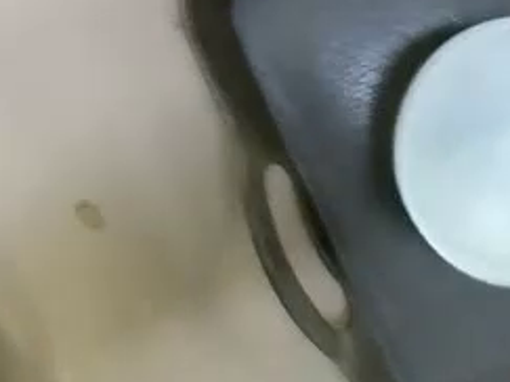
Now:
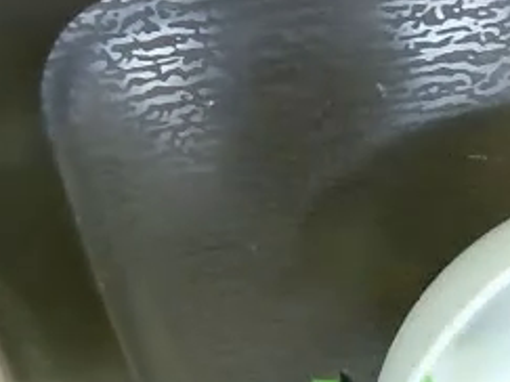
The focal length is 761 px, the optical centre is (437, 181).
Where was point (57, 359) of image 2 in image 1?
[256, 140]
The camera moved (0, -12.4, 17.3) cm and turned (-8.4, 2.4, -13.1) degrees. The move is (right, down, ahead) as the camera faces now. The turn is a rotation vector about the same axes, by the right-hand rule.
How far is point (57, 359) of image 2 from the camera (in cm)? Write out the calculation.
Same point in image 1: (256, 140)
Lens distortion: too large to triangulate
Depth: about 14.8 cm
